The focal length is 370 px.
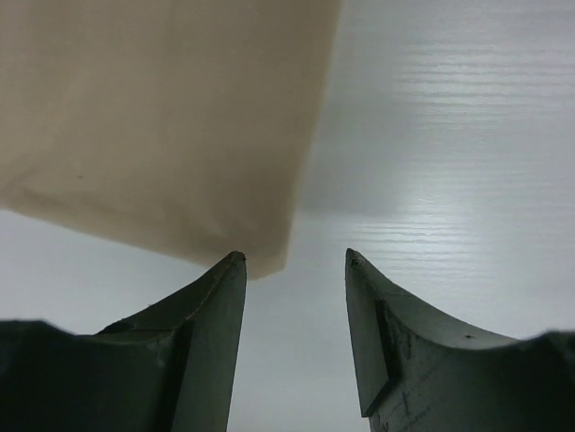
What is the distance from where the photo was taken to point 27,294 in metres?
0.237

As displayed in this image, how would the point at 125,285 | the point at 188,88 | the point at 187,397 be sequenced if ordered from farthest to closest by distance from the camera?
the point at 125,285
the point at 188,88
the point at 187,397

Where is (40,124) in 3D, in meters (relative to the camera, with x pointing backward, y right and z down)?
(-0.185, -0.125, -0.046)

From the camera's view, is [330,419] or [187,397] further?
[330,419]

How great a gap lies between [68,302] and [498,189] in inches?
9.94

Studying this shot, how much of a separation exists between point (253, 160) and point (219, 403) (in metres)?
0.105

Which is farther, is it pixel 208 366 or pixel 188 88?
pixel 188 88

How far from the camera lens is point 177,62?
160 mm

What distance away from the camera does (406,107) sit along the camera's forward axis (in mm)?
150

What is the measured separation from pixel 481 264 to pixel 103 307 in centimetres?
21.7

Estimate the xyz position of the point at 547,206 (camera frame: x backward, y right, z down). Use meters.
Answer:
(-0.154, 0.112, -0.004)

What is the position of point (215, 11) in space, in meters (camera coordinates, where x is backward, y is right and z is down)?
(-0.149, -0.030, -0.084)

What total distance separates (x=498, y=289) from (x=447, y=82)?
0.101 meters

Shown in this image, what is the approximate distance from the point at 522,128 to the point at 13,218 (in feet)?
0.875

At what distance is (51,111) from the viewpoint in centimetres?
18.1

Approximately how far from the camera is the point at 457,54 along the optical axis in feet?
0.455

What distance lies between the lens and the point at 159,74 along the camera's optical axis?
6.44 inches

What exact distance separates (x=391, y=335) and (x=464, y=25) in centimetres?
12.1

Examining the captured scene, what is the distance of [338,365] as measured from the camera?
21.1cm

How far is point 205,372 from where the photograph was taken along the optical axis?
85 mm

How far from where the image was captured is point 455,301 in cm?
18.1

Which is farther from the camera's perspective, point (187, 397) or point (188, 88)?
point (188, 88)

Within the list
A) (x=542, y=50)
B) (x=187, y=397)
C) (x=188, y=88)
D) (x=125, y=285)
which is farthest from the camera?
(x=125, y=285)
